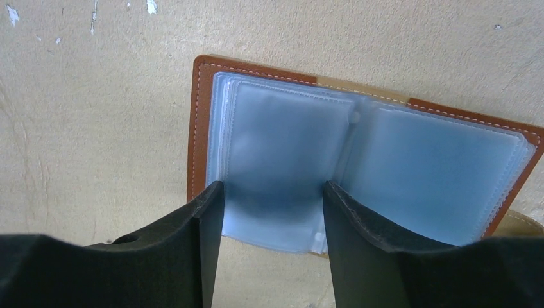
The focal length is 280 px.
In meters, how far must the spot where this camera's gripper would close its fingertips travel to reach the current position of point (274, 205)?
0.01

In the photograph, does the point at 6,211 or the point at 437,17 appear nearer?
the point at 437,17

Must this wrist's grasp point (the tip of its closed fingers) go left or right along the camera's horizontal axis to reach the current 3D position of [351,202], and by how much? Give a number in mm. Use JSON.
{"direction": "right", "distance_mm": 31}

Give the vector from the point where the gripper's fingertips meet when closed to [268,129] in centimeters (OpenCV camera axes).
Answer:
(-0.3, -3.0, -1.0)

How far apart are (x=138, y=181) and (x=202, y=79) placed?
0.248ft

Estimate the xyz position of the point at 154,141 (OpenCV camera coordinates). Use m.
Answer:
(-0.068, -0.010, 0.154)

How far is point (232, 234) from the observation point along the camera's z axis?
0.552 ft

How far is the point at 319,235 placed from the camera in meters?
0.16

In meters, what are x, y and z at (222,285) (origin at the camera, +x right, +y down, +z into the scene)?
(-0.038, 0.088, 0.193)

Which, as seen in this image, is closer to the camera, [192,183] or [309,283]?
[192,183]

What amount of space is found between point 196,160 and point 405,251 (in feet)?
0.41

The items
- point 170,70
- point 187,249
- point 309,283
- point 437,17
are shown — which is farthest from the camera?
point 309,283

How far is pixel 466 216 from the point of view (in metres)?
0.15

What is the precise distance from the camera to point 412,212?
0.15 meters

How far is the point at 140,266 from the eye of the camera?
0.180 feet

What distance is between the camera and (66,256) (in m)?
0.04

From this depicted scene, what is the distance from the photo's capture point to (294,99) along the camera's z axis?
0.13 m

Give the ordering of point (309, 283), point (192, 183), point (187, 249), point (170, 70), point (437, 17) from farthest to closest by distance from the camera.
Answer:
point (309, 283), point (192, 183), point (170, 70), point (437, 17), point (187, 249)

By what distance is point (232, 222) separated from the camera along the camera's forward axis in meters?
0.17

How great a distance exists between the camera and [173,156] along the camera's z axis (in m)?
0.16

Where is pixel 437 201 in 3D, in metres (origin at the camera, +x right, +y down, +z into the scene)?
(0.084, 0.023, 0.146)

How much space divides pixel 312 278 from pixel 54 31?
19.9 cm

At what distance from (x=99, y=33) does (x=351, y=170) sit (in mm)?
142

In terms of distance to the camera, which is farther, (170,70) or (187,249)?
(170,70)

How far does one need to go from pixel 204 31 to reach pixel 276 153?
2.64 inches

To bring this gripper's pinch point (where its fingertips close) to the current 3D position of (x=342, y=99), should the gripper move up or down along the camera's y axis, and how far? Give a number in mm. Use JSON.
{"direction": "up", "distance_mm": 43}

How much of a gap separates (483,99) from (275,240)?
0.426 feet
